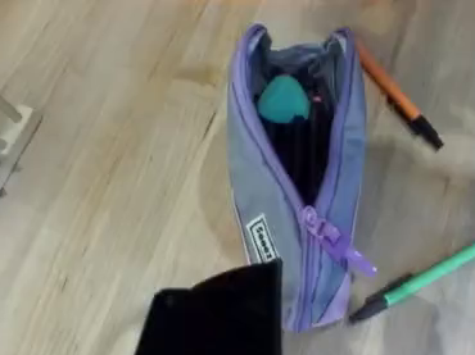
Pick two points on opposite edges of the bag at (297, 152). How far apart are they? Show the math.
Actual size ≈ 22.1 cm
Endpoints: (291, 48), (309, 328)
Size in pixels = √((309 - 291)² + (328 - 48)²) = 281 px
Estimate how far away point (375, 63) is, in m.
0.418
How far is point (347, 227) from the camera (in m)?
0.306
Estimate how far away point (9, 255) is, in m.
0.367
